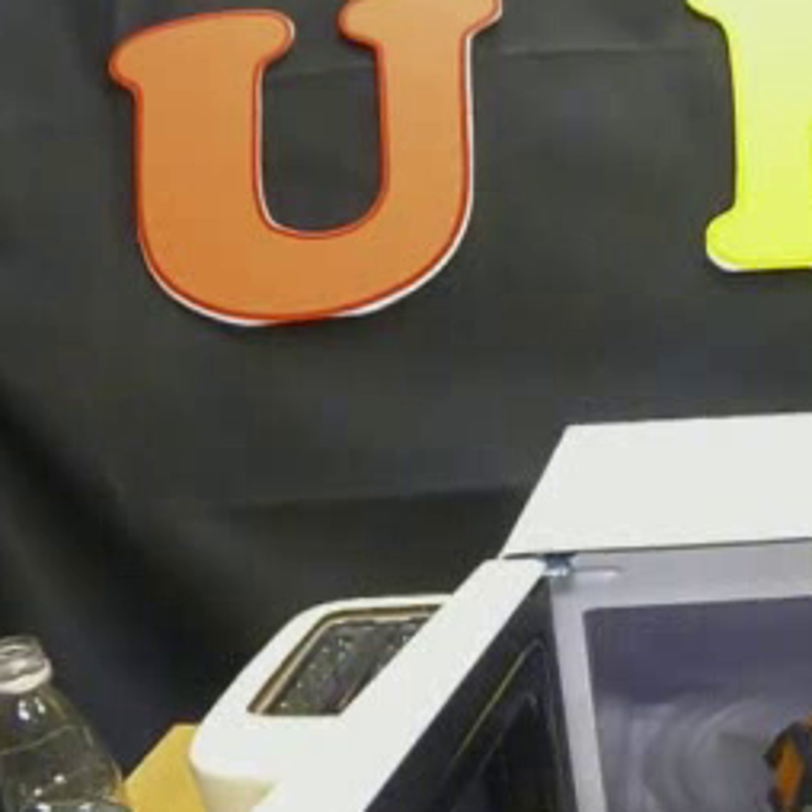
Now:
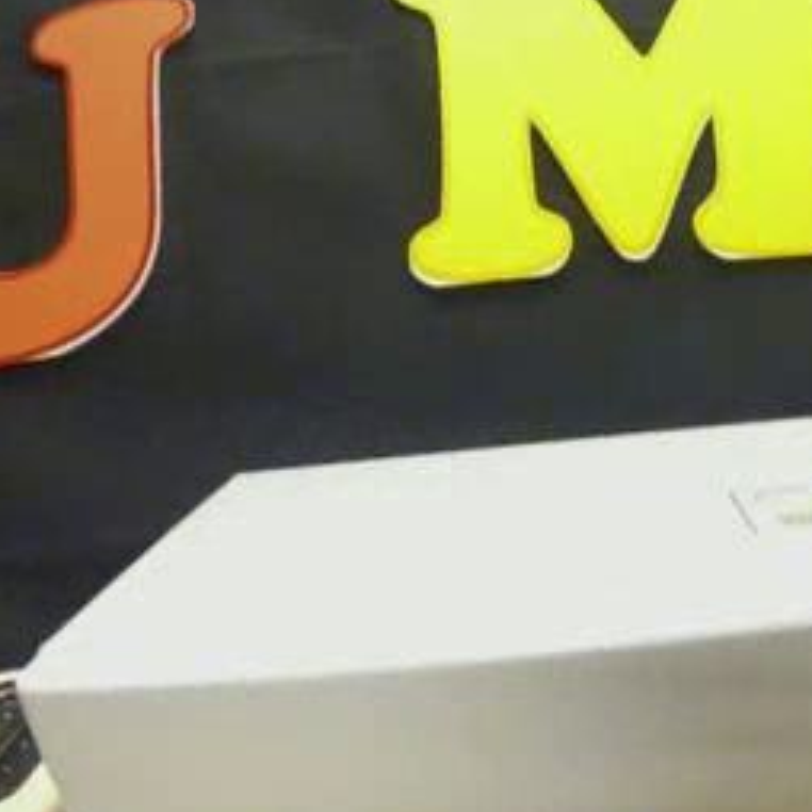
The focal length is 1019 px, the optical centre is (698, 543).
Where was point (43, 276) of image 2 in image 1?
[353, 239]
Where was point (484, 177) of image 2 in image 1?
[773, 174]
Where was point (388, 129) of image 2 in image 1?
[685, 124]
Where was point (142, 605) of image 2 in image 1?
[582, 518]
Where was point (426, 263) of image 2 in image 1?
[721, 249]
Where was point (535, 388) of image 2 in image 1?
out of view
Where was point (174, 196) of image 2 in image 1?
[484, 172]
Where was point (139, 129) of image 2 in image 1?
[451, 108]
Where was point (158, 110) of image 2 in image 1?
[469, 91]
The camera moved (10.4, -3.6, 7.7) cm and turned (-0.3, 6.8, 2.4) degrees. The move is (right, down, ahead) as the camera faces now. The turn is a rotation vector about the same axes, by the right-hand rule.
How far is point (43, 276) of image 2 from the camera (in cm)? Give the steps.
Same point in image 1: (353, 239)
Lens distortion: too large to triangulate
Estimated depth ~ 57.1 cm
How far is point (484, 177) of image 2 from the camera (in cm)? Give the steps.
Same point in image 1: (773, 174)
Lens distortion: too large to triangulate
Estimated depth ~ 64.4 cm
